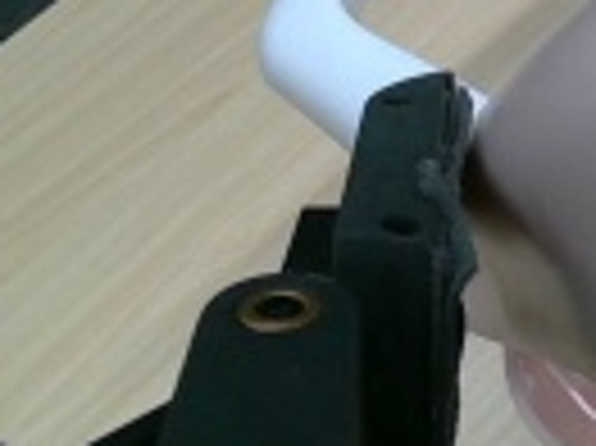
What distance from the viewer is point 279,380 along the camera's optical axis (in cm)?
6.8

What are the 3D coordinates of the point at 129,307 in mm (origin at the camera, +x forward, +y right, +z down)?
(405, -63, 31)

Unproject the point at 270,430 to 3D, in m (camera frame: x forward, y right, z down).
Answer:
(0.064, -0.001, 0.013)

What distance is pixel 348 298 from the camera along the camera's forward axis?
0.250 feet

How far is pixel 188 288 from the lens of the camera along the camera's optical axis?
1.309 ft

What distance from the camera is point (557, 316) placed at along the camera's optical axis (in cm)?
8.5

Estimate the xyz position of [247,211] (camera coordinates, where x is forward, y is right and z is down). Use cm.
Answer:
(40.5, -1.8, -0.5)

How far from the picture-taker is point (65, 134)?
17.96 inches

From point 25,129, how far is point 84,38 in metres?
0.051

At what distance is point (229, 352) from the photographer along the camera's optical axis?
0.071m

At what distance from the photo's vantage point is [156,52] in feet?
1.509

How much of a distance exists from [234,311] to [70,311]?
34.9 centimetres

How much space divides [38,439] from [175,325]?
2.47 inches

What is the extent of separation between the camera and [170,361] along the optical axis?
15.29 inches

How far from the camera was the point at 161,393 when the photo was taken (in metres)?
0.384
